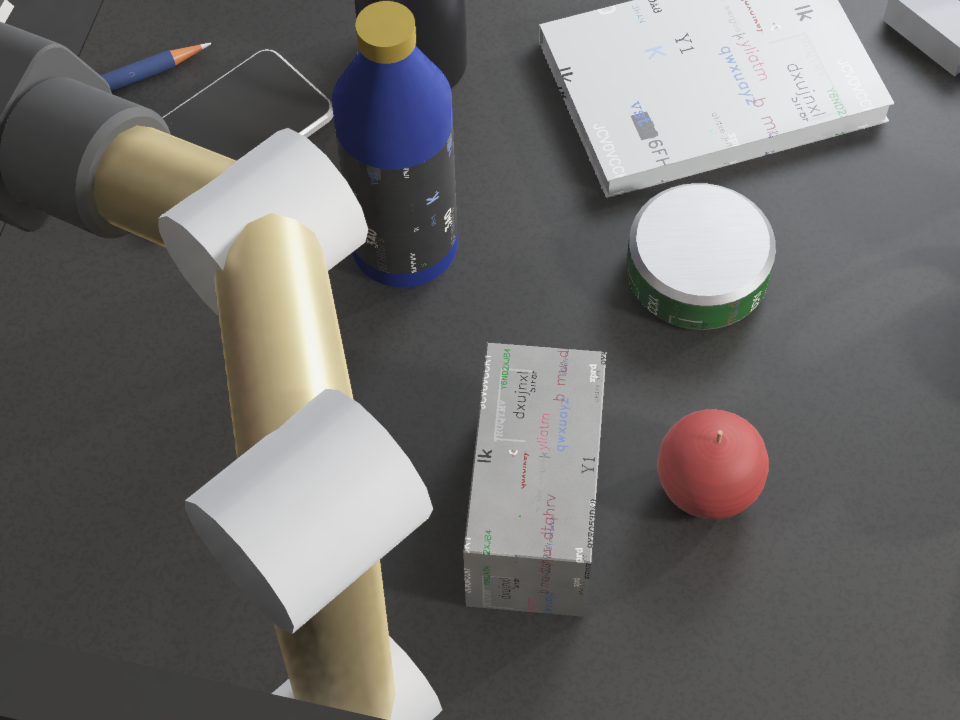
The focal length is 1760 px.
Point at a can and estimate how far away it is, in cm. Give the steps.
Position in the image: (700, 256)
Edge pixels: (628, 244), (772, 268)
Size in pixels = √((772 − 628)² + (268 − 244)²) = 146 px
Real size ≈ 8.4 cm
Distance = focal length × real size / size in pixels = 1760 × 8.4 / 146 = 101.3 cm
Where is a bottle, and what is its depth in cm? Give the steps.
Position in the image: (397, 150)
Edge pixels: (337, 147), (453, 141)
Size in pixels = √((453 − 337)² + (147 − 141)²) = 116 px
Real size ≈ 6.3 cm
Distance = focal length × real size / size in pixels = 1760 × 6.3 / 116 = 95.6 cm
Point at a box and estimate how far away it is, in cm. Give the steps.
Position in the image: (534, 480)
Edge pixels: (522, 610), (545, 347)
Size in pixels = √((545 − 522)² + (610 − 347)²) = 264 px
Real size ≈ 14.0 cm
Distance = focal length × real size / size in pixels = 1760 × 14.0 / 264 = 93.3 cm
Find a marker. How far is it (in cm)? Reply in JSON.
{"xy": [150, 66], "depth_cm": 111.8}
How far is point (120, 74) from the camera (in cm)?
111.4
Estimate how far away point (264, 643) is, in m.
0.94
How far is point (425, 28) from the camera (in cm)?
105.6
